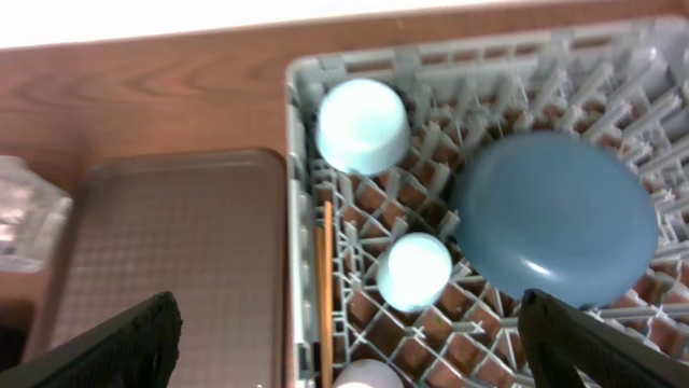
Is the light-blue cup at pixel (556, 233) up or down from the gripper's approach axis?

down

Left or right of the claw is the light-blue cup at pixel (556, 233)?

right

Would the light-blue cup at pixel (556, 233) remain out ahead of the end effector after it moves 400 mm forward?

no

